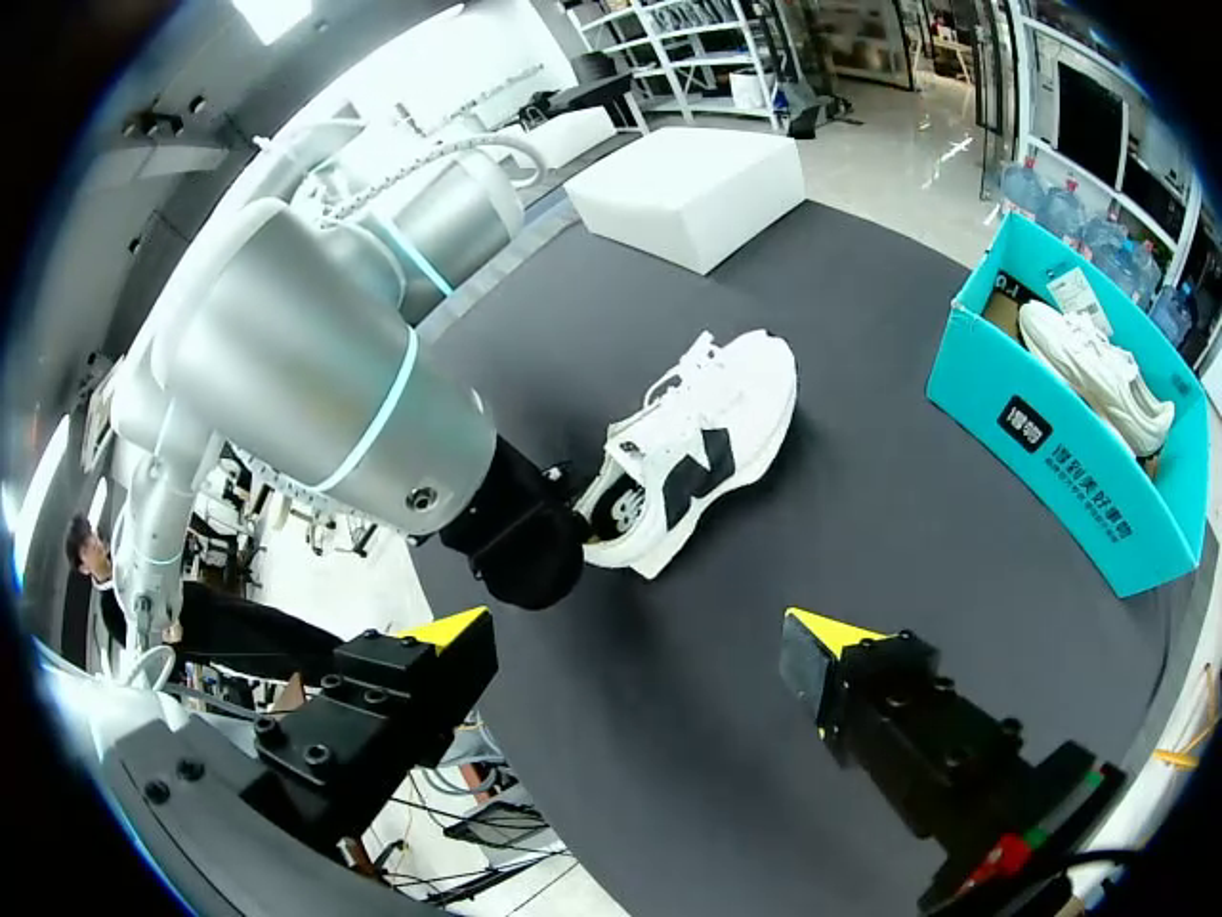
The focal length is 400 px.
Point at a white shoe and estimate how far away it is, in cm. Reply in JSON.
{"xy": [697, 446], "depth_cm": 35.7}
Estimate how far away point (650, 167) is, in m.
0.579
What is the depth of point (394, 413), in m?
0.147
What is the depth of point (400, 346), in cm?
14.9
